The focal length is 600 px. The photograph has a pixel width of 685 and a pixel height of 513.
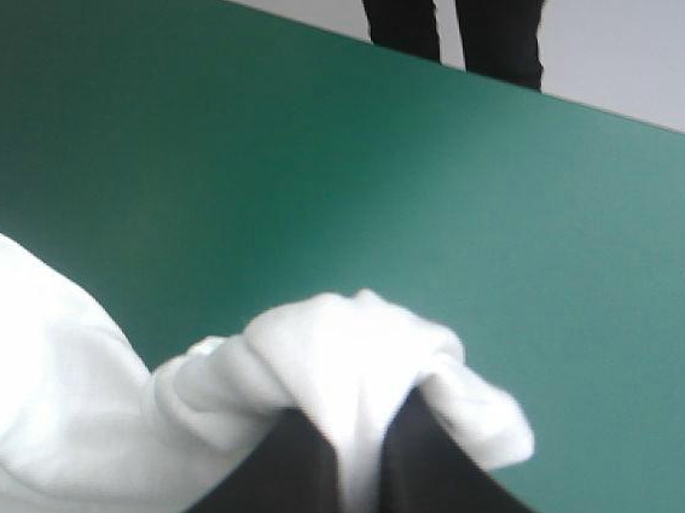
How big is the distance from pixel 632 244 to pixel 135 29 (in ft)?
1.816

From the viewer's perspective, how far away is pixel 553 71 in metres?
1.702

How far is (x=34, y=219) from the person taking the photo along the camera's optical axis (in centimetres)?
52.1

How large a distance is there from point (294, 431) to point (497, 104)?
1.885ft

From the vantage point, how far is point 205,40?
0.653 metres

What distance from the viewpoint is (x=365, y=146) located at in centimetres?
57.5

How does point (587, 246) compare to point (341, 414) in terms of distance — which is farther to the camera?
point (587, 246)

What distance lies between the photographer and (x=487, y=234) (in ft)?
1.708

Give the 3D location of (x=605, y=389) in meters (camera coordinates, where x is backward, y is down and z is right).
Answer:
(-0.447, 0.099, 0.195)

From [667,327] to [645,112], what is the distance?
1.348 metres

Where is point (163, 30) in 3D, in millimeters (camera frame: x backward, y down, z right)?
(-660, -250, -197)

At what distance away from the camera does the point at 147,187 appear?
0.543m

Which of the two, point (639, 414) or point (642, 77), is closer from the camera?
point (639, 414)

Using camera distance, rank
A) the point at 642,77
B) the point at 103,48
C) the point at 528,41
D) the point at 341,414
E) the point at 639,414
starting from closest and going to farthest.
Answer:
the point at 341,414 < the point at 639,414 < the point at 103,48 < the point at 528,41 < the point at 642,77

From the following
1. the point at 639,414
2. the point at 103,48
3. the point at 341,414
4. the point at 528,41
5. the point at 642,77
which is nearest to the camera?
the point at 341,414

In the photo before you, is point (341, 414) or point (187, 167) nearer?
point (341, 414)

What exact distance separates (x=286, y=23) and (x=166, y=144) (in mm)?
214

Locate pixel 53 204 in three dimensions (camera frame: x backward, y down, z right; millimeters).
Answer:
(-529, -46, -253)

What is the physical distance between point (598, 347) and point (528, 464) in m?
0.112

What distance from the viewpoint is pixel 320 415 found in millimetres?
93

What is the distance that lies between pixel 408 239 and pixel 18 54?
1.509 feet

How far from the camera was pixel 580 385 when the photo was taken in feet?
1.470

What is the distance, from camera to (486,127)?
591 millimetres
